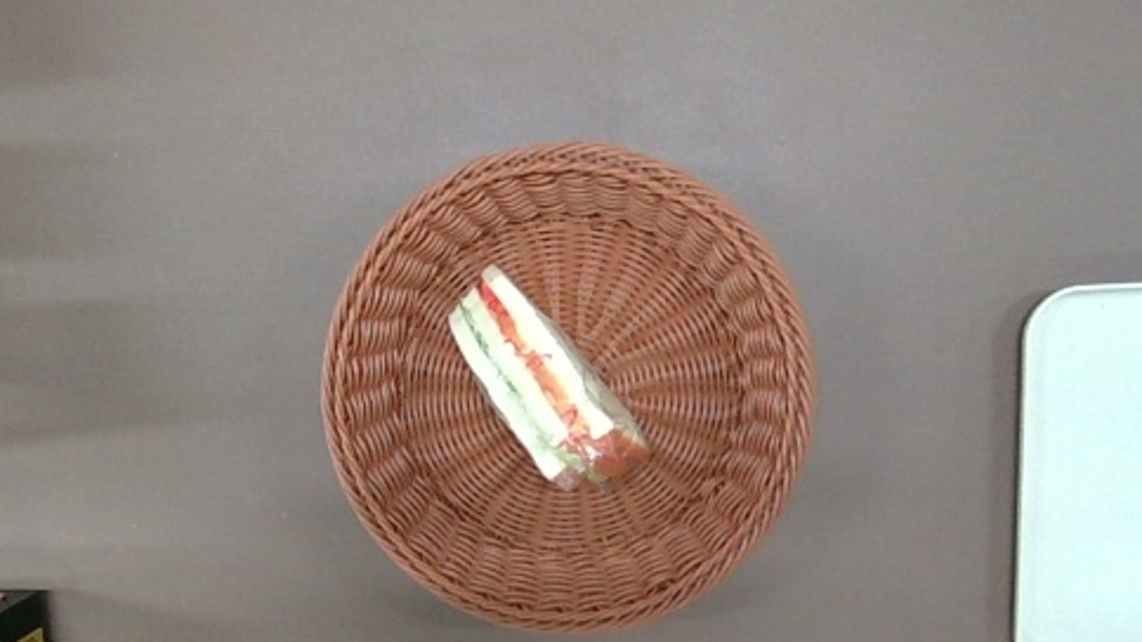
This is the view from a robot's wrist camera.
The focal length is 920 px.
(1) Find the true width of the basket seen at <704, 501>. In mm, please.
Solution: Somewhere near 292 mm.
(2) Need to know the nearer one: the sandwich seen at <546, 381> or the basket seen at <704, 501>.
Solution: It looks like the sandwich is nearer.
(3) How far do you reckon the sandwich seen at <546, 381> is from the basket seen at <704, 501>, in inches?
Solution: Just about 6.0 in.
